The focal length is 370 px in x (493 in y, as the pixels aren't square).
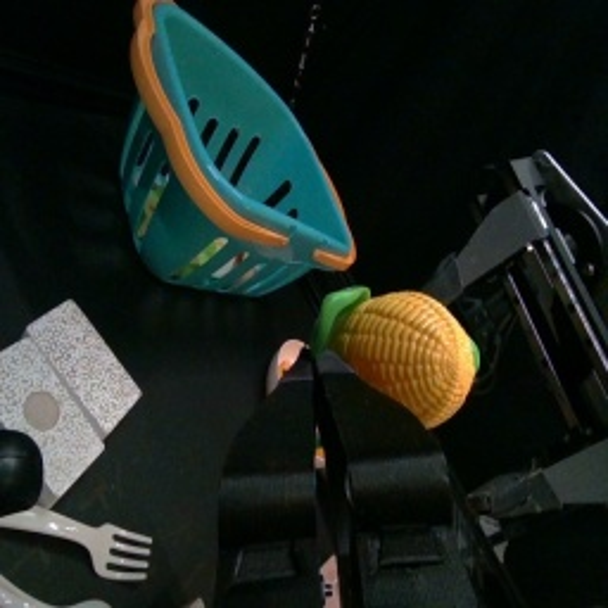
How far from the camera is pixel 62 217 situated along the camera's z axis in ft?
1.000

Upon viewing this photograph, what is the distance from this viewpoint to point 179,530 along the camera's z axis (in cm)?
26.9

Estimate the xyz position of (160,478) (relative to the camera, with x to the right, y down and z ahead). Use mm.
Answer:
(-108, 95, 275)

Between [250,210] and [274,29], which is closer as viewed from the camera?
[250,210]

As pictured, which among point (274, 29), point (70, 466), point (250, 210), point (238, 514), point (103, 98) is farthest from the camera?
point (274, 29)

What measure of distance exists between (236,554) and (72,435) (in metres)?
0.194

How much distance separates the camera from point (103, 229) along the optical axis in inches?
13.07

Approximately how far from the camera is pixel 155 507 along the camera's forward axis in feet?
0.864

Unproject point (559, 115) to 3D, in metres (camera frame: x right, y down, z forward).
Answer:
(0.371, -0.211, 0.539)

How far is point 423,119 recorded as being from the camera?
0.615 m

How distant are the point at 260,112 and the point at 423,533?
432 mm

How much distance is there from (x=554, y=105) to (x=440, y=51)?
7.01 inches

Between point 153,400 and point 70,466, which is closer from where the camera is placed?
point 70,466

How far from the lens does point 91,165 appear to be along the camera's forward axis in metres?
0.353

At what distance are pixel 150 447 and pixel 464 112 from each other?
22.61 inches

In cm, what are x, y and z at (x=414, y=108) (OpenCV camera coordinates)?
(18.1, -25.0, 61.8)

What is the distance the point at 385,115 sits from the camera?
25.12 inches

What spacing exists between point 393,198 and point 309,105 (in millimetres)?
199

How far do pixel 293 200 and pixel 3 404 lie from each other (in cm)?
34.2

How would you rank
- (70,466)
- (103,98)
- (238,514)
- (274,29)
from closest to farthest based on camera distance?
(238,514) < (70,466) < (103,98) < (274,29)

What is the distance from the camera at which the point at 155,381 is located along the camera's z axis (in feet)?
1.007

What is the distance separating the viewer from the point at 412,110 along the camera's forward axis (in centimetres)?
62.0

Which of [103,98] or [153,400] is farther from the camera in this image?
[103,98]
